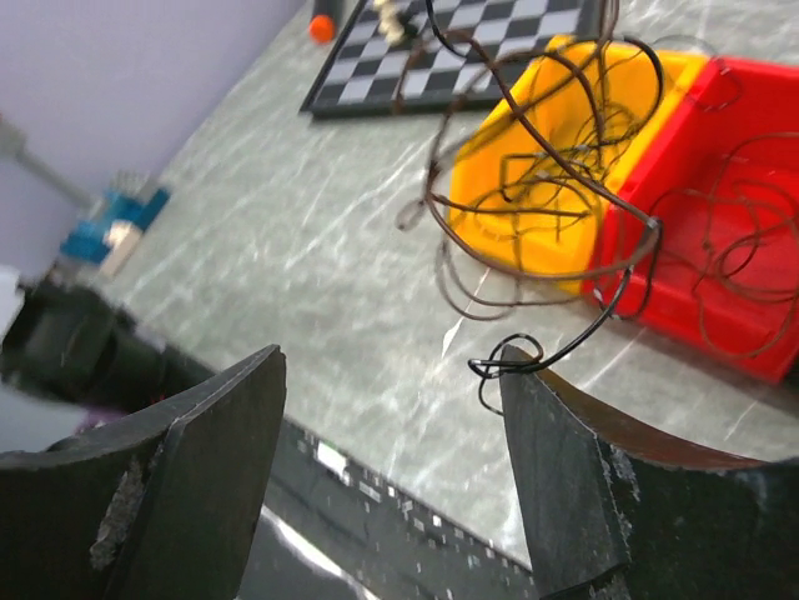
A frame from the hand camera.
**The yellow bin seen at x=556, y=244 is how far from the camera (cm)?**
approximately 34.0 cm

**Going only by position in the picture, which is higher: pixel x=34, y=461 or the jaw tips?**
the jaw tips

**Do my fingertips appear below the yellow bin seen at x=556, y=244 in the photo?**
yes

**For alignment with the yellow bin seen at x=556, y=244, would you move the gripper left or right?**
right

